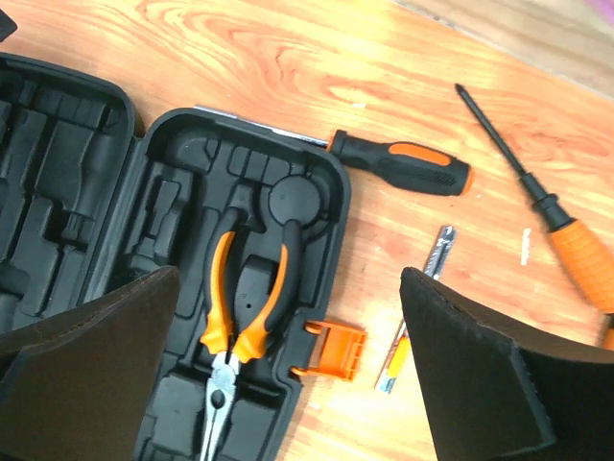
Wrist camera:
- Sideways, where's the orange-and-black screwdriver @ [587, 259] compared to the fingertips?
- right 18.9 cm
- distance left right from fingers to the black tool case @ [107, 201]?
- left 12.4 cm
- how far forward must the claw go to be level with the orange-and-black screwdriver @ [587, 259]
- about 5.7 cm
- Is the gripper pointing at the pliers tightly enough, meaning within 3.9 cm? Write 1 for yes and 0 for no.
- 0
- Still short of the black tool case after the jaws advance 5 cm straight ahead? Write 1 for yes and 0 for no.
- 1
